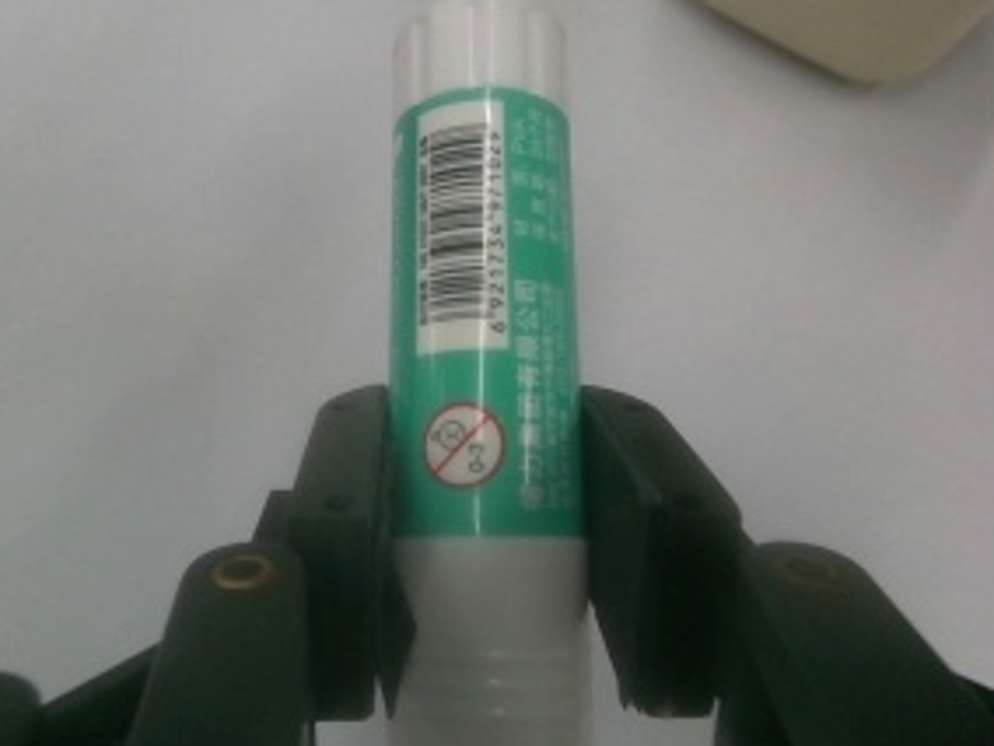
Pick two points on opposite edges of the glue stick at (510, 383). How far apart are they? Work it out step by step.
Actual span ≈ 2.1 cm
Endpoints: (390, 383), (575, 383)
Span in pixels = 575 − 390 = 185 px
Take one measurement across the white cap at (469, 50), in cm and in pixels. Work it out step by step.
Actual span ≈ 2.1 cm
Endpoints: (397, 55), (561, 44)
Span in pixels = √((561 − 397)² + (55 − 44)²) = 164 px
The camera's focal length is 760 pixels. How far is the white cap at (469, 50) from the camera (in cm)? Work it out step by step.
Distance from the camera = focal length × actual span / span in pixels = 760 × 2.1 / 164 = 9.7 cm
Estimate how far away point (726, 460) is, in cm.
17.4
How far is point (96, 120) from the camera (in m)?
0.194
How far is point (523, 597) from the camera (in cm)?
7.6
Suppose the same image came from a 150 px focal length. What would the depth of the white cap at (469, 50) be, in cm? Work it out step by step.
Distance from the camera = focal length × actual span / span in pixels = 150 × 2.1 / 164 = 1.9 cm
